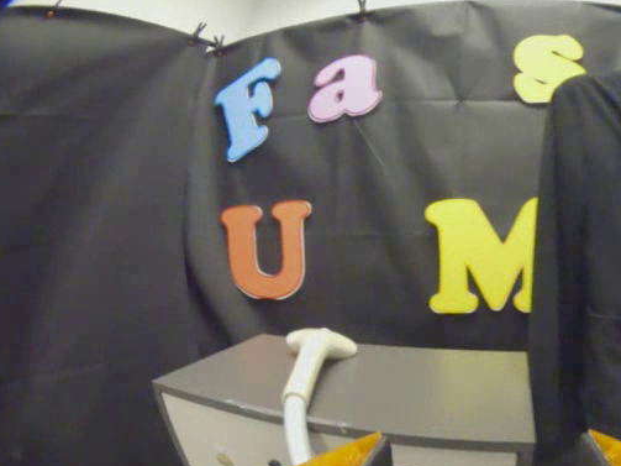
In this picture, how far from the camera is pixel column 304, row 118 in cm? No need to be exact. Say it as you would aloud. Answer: one hundred nine centimetres
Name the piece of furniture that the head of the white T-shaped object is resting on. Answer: The grey-topped cabinet
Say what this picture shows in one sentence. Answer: A white T-shaped handheld object rests against a grey-topped cabinet in front of a black curtain decorated with colourful letters.
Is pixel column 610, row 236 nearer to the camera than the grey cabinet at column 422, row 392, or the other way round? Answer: pixel column 610, row 236
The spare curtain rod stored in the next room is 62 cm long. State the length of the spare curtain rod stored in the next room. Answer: The spare curtain rod is 62 cm long.
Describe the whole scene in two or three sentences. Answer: Black fabric hangs behind a cabinet with a dark grey top, and large blue, pink, yellow and orange-red letters are attached to the fabric. A white object with a wide head and a long handle lies over the cabinet's front edge. Orange-tipped gripper fingers are visible along the bottom of the view.
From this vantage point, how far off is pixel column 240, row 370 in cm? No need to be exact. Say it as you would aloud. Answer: sixty centimetres
